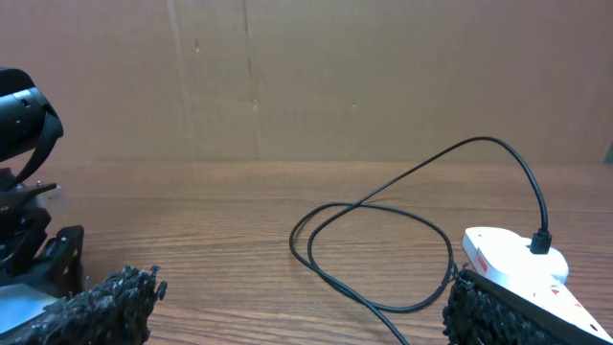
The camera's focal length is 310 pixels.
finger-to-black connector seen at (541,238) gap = 310 millimeters.
